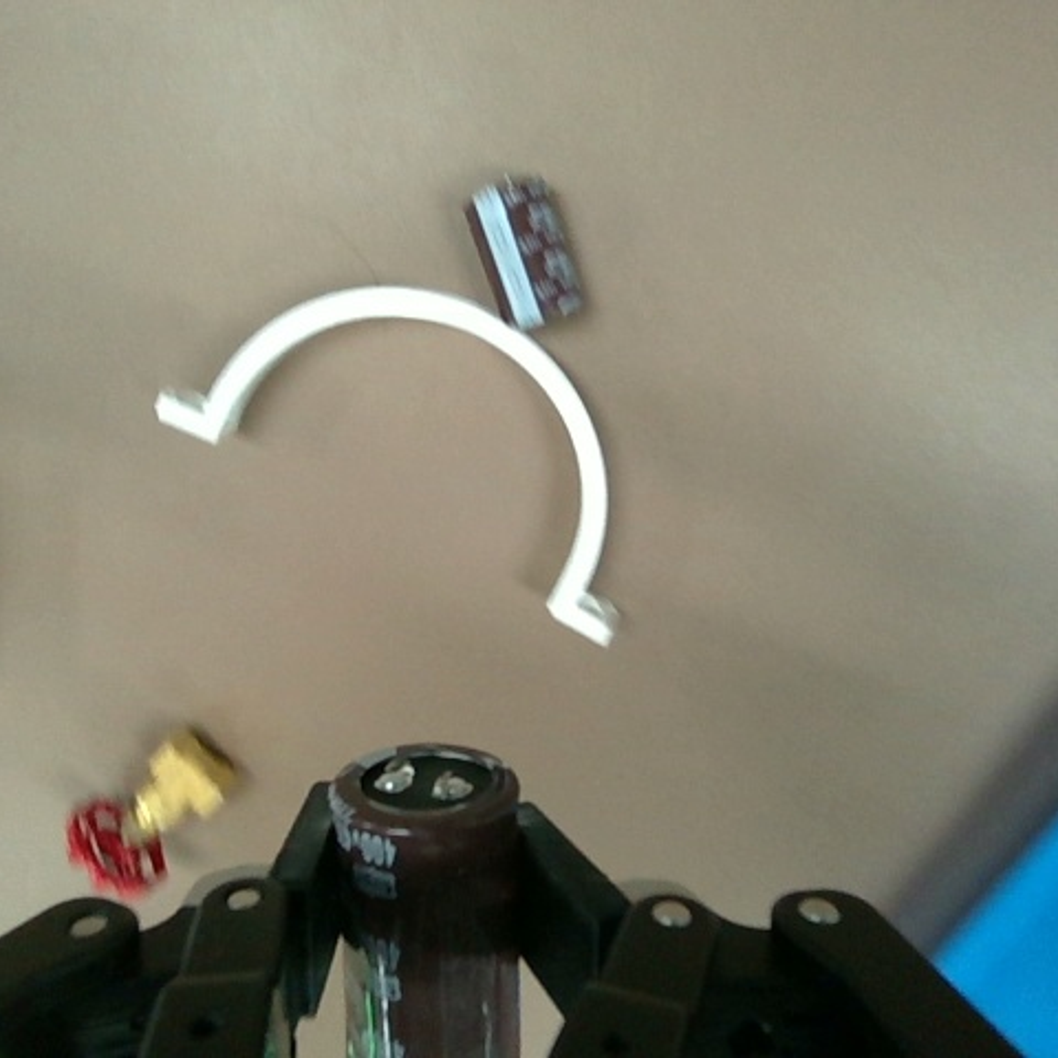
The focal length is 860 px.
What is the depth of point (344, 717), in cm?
39.2
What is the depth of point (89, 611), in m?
0.390
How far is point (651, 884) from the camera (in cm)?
40.4
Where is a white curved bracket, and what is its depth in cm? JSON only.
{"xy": [208, 417], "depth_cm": 32.8}
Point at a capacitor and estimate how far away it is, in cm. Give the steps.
Position in the image: (424, 814)
Edges: (342, 901), (514, 901)
Size in the image = 514 - 342 = 172 px
True size ≈ 2.6 cm
Distance from the camera = focal length · true size / size in the image = 860 · 2.6 / 172 = 13.0 cm
